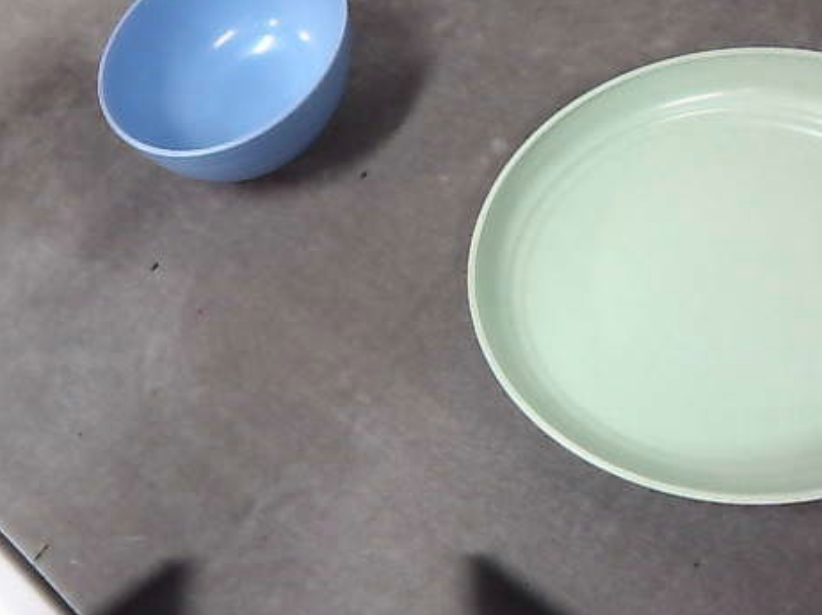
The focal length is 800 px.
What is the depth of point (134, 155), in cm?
47.2
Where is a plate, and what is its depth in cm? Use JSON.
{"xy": [693, 269], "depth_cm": 33.7}
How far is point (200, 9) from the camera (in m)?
0.45
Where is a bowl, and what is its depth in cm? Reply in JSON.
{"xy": [226, 68], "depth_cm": 46.3}
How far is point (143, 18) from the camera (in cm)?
44.0
